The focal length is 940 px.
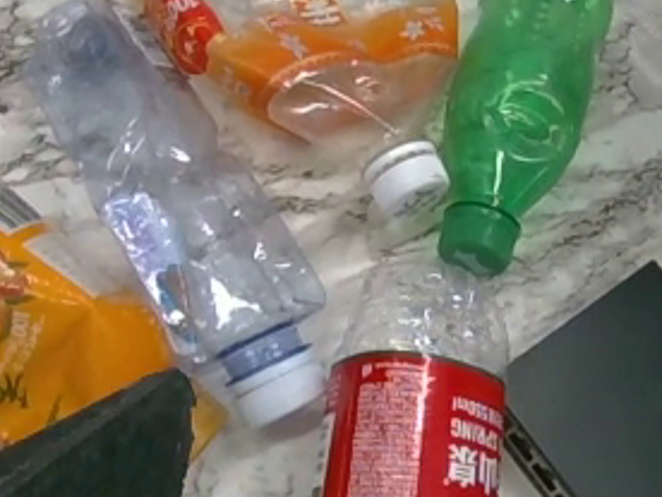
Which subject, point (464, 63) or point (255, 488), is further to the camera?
point (464, 63)

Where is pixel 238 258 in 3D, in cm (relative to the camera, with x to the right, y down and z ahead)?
(-3.1, 0.4, 34.7)

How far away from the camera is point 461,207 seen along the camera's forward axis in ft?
1.220

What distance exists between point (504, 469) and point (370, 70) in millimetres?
166

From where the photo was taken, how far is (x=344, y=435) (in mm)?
306

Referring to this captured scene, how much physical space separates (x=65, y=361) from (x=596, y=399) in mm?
191

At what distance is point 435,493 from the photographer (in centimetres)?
29.0

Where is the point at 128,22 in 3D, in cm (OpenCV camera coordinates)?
(-7.5, -8.6, 38.1)

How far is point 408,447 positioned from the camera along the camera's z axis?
29.5cm

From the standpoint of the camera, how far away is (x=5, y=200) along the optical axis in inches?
12.54

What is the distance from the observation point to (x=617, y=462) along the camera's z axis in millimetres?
346

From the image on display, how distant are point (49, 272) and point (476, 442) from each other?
0.143 metres

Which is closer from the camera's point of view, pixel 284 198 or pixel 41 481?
pixel 41 481

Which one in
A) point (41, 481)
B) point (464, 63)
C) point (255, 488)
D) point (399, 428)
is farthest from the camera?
point (464, 63)

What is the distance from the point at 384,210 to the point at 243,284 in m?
0.064

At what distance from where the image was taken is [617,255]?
0.417 metres

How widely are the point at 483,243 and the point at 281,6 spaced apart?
5.00 inches

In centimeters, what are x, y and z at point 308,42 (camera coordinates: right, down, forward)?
(-0.7, -7.9, 37.1)

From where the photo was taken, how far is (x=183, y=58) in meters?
0.378

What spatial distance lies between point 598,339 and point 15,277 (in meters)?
0.212

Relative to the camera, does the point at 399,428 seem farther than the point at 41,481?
Yes

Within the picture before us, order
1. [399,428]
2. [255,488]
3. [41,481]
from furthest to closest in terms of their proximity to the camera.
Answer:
[255,488] > [399,428] > [41,481]

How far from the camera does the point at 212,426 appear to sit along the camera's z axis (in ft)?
1.055
